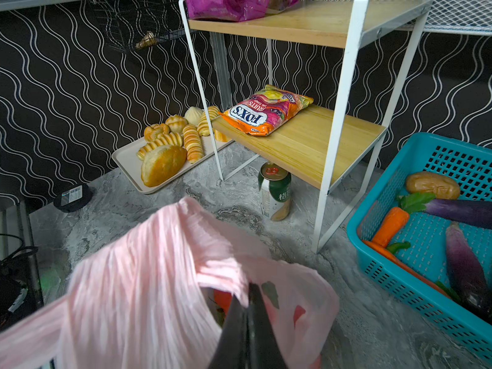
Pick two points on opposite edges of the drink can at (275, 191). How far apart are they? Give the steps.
Physical size ~ 5.8 cm
Edges: (259, 191), (290, 191)
Size in pixels = 290 - 259 = 31 px
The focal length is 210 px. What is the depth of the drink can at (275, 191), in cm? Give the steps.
Distance from the camera = focal length * physical size / size in pixels = 210 * 5.8 / 31 = 39.3 cm
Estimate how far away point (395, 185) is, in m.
0.421
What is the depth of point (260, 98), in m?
0.431
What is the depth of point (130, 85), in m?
0.633
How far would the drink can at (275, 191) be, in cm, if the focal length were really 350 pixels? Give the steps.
Distance from the camera = focal length * physical size / size in pixels = 350 * 5.8 / 31 = 65.5 cm
